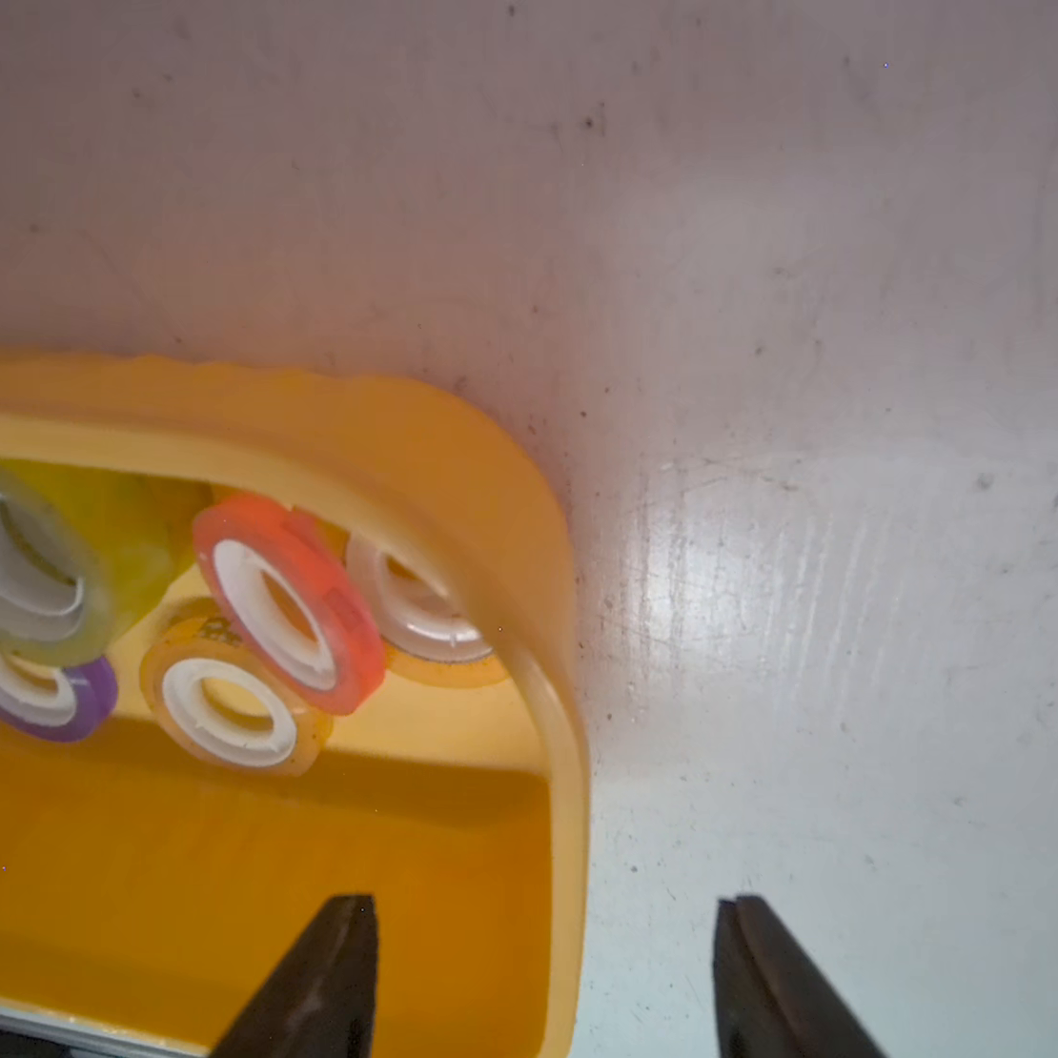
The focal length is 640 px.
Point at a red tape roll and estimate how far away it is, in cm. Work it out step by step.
Pixel: (261, 554)
Endpoints: (228, 499), (356, 708)
Size in pixels = sqrt((356 - 228)^2 + (708 - 499)^2) = 245 px
Physical size ≈ 5.1 cm
Distance from the camera = focal length * physical size / size in pixels = 640 * 5.1 / 245 = 13.3 cm
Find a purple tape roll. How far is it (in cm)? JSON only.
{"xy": [65, 712], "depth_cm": 20.0}
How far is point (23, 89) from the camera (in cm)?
12.1
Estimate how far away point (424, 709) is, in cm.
18.3
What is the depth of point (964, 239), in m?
0.107
